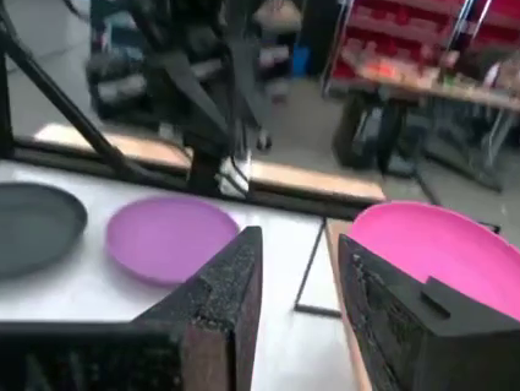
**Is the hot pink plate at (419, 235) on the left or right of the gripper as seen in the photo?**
right

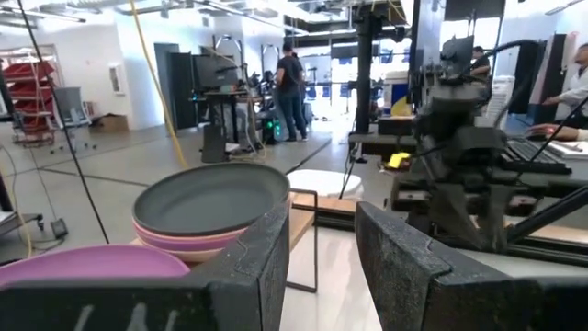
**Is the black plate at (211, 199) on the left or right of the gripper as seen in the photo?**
left

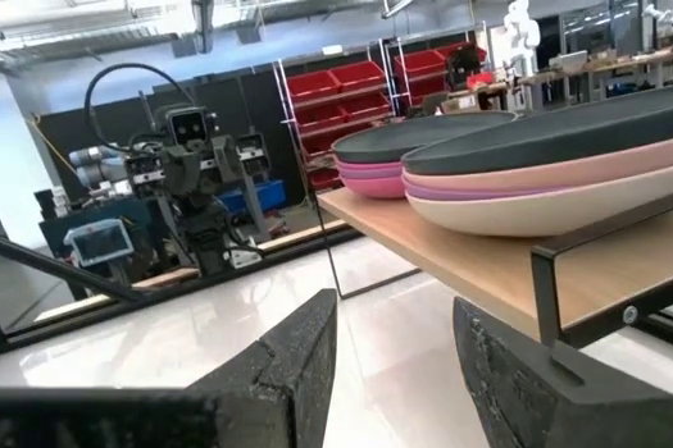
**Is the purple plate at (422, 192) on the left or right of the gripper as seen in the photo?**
right

